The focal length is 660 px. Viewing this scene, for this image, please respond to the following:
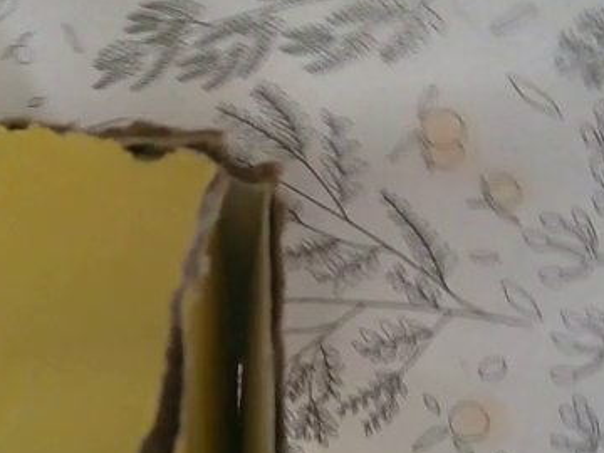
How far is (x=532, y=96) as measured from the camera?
6.32 inches

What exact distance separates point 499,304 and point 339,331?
38mm

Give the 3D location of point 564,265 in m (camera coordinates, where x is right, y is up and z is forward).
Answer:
(0.060, -0.009, 0.158)

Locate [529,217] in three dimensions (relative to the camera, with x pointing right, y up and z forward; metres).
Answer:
(0.052, 0.002, 0.159)

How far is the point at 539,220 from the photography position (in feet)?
0.522

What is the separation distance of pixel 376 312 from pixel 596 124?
0.066 metres

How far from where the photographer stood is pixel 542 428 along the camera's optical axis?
0.515ft

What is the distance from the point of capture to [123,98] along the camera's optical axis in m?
0.167

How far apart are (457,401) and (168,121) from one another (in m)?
0.099

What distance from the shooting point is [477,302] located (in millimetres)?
159

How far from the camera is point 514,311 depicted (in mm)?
159

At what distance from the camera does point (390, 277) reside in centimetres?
16.1

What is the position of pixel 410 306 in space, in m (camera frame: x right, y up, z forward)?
(0.026, -0.019, 0.160)

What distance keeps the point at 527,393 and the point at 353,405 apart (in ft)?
0.133

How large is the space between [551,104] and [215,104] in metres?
0.079

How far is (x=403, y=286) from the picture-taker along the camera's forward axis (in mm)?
161

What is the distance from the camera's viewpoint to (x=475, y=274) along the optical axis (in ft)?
0.523

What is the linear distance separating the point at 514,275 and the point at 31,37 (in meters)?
0.137
